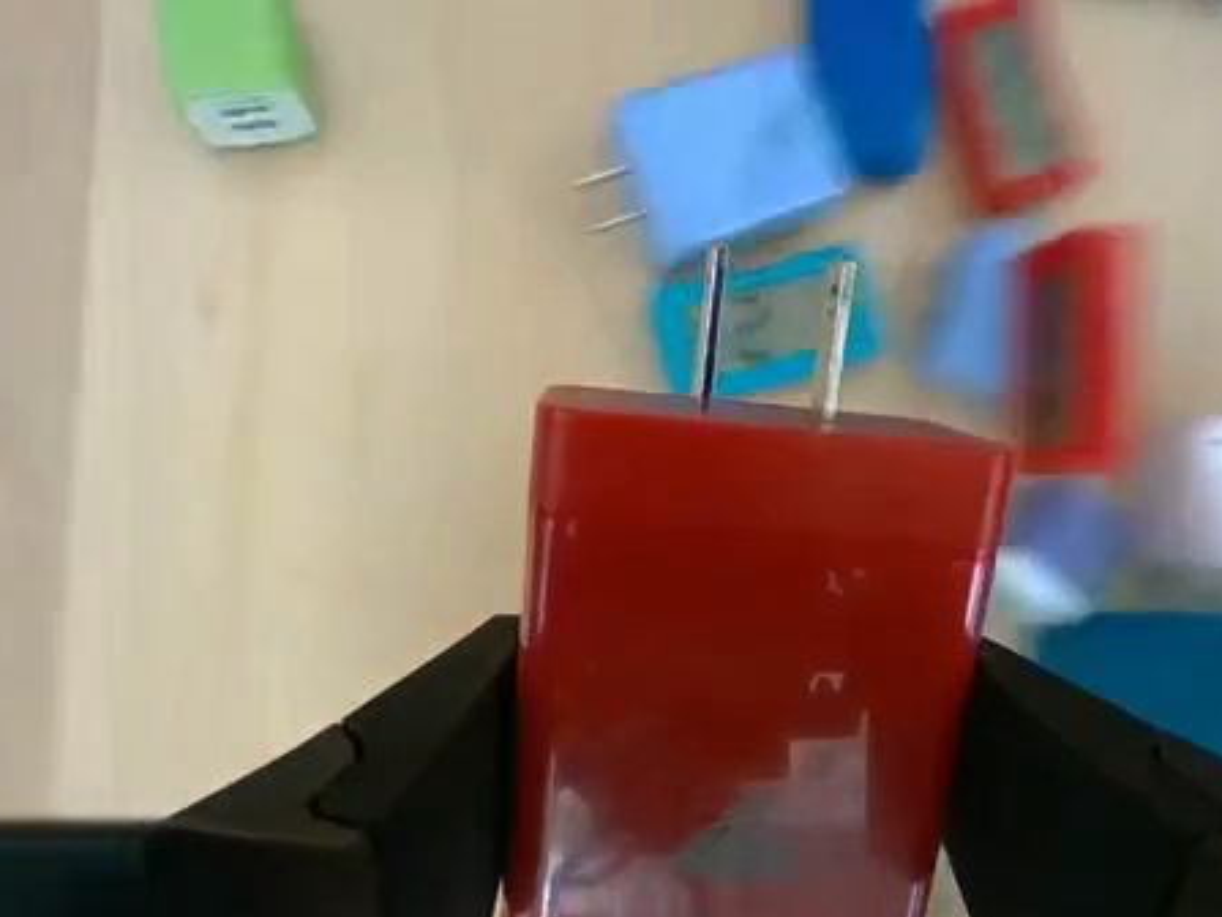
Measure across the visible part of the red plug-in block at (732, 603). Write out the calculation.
True size ≈ 4.2 cm
Opposite edges: (528, 589), (980, 620)
Apparent size = √((980 − 528)² + (620 − 589)²) = 453 px
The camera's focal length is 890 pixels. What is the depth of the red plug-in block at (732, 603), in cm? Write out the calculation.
Depth = focal length × true size / apparent size = 890 × 4.2 / 453 = 8.3 cm
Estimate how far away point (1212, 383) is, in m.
0.295
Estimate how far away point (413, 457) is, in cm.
24.9
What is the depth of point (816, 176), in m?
0.245
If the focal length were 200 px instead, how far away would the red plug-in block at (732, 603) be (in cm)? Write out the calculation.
Depth = focal length × true size / apparent size = 200 × 4.2 / 453 = 1.9 cm
